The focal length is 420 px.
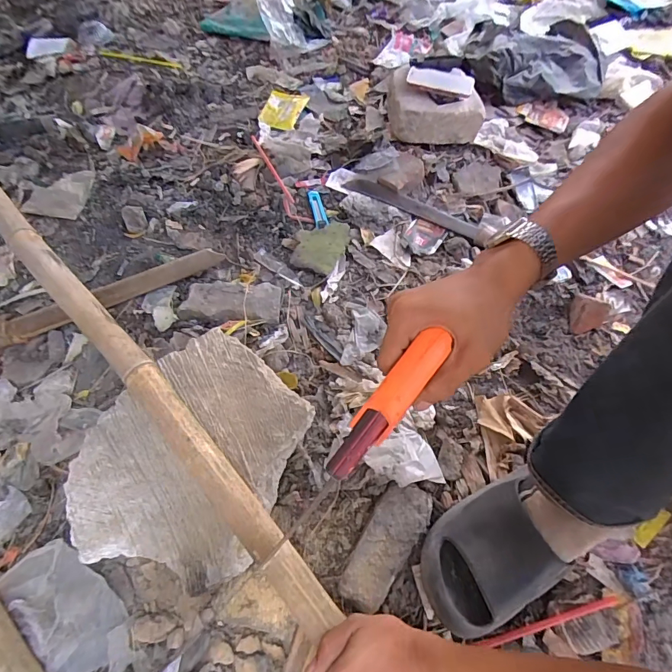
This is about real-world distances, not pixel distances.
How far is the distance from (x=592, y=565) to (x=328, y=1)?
141.9 cm

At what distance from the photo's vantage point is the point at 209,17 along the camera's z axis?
1.15 meters

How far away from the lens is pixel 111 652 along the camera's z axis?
1.566 ft

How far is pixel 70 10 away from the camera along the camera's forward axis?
112.4cm

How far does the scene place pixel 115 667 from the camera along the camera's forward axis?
1.555 feet

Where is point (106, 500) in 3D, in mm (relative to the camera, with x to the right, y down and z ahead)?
(-268, 193, 482)

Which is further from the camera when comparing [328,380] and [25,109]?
[25,109]

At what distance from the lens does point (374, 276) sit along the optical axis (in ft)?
2.43

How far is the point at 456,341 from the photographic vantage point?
310 mm

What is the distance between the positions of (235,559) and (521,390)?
456mm

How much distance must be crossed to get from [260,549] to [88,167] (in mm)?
836

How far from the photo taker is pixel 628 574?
49.4 centimetres

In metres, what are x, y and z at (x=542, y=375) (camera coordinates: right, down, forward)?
(0.312, 0.059, 0.631)

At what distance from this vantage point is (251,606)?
1.586ft

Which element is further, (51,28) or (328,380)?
(51,28)

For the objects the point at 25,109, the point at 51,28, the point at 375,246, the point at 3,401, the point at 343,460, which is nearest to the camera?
the point at 343,460

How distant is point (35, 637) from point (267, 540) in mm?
300

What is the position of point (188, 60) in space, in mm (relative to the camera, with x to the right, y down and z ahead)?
(-376, -702, 1073)

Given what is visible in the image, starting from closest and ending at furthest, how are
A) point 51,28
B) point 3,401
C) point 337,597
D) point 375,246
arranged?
point 337,597
point 3,401
point 375,246
point 51,28

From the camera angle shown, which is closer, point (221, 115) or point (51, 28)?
point (221, 115)

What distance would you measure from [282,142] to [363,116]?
0.21 m

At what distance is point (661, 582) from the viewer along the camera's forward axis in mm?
492

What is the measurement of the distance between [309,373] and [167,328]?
248mm
